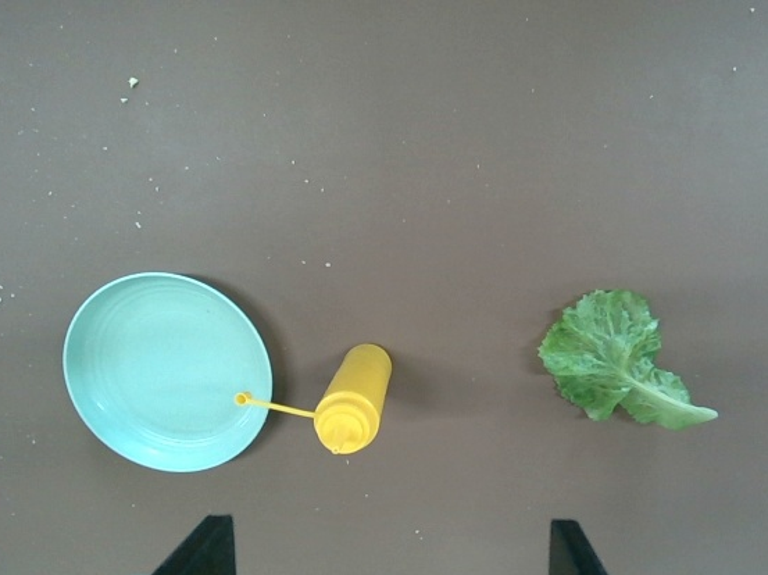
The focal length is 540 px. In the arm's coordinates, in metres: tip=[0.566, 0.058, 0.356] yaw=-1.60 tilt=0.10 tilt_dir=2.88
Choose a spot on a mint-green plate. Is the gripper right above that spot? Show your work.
Mint-green plate: pixel (167, 371)
Going straight down, the gripper lands at: (425, 317)
Offset right in the picture ~ -0.255 m
Offset up in the picture ~ -0.050 m
Picture right, in the arm's axes = (cos(yaw), sin(yaw)) = (cos(-1.60), sin(-1.60)) = (-0.029, -1.000)
Picture up, in the arm's axes = (-sin(yaw), cos(yaw)) = (1.000, -0.029)
Move = offset right * picture right + offset up * picture up = -0.255 * (-0.029, -1.000) + (-0.050) * (1.000, -0.029) = (-0.043, 0.256) m
Target = tip + move = (0.566, 0.058) + (-0.043, 0.256) = (0.523, 0.314) m
Length of the move = sqrt((-0.043)**2 + 0.256**2) = 0.260 m
Lined up (within 0.02 m)? 0.260 >= 0.02, so no
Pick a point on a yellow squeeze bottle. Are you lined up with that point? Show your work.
Yellow squeeze bottle: pixel (354, 399)
Going straight down, the gripper lands at: (425, 317)
Offset right in the picture ~ -0.047 m
Offset up in the picture ~ -0.032 m
Picture right, in the arm's axes = (cos(yaw), sin(yaw)) = (cos(-1.60), sin(-1.60)) = (-0.029, -1.000)
Picture up, in the arm's axes = (-sin(yaw), cos(yaw)) = (1.000, -0.029)
Move = offset right * picture right + offset up * picture up = -0.047 * (-0.029, -1.000) + (-0.032) * (1.000, -0.029) = (-0.031, 0.048) m
Target = tip + move = (0.566, 0.058) + (-0.031, 0.048) = (0.535, 0.106) m
Length of the move = sqrt((-0.031)**2 + 0.048**2) = 0.057 m
Lined up (within 0.02 m)? 0.057 >= 0.02, so no
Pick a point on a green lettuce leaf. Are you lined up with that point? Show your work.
Green lettuce leaf: pixel (610, 359)
Going straight down, the gripper lands at: (425, 317)
Offset right in the picture ~ 0.172 m
Offset up in the picture ~ -0.038 m
Picture right, in the arm's axes = (cos(yaw), sin(yaw)) = (cos(-1.60), sin(-1.60)) = (-0.029, -1.000)
Picture up, in the arm's axes = (-sin(yaw), cos(yaw)) = (1.000, -0.029)
Move = offset right * picture right + offset up * picture up = 0.172 * (-0.029, -1.000) + (-0.038) * (1.000, -0.029) = (-0.043, -0.171) m
Target = tip + move = (0.566, 0.058) + (-0.043, -0.171) = (0.523, -0.113) m
Length of the move = sqrt((-0.043)**2 + (-0.171)**2) = 0.176 m
Lined up (within 0.02 m)? 0.176 >= 0.02, so no
